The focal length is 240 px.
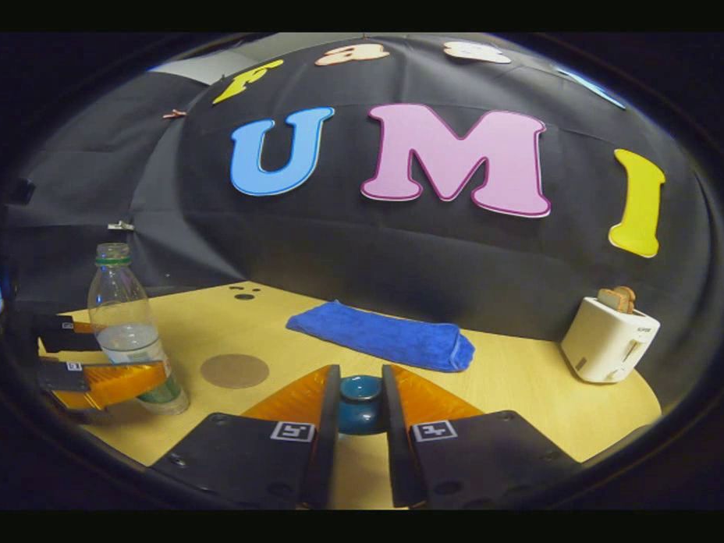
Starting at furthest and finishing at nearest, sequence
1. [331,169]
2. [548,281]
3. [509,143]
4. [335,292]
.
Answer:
[335,292] > [331,169] > [548,281] > [509,143]

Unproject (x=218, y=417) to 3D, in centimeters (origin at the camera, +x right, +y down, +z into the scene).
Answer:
(-5.5, 6.1, 5.8)

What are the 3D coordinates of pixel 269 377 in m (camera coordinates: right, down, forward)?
(-0.122, 0.155, 0.263)

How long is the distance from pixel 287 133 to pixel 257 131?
0.120 meters

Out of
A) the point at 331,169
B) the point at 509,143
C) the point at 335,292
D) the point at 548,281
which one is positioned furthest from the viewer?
the point at 335,292

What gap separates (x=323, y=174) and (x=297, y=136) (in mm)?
145

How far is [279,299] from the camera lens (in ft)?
1.860

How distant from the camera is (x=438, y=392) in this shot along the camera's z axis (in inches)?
3.84

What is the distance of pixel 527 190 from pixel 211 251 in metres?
0.849

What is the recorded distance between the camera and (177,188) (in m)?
0.541

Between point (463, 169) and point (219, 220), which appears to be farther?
point (219, 220)

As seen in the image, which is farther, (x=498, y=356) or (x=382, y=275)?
(x=382, y=275)

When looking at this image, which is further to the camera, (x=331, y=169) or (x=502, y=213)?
(x=331, y=169)

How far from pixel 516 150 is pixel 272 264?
2.225ft

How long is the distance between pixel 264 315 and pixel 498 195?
548 mm

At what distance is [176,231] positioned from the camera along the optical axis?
0.572m

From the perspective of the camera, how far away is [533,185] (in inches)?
12.89

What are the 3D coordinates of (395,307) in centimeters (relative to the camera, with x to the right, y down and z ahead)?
(7.7, 9.2, 52.7)

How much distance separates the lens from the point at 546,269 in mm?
366

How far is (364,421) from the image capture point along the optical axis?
3.80 inches

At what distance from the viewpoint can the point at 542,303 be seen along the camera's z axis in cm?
38.5

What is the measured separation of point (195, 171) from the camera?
533mm

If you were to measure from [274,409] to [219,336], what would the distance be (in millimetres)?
341
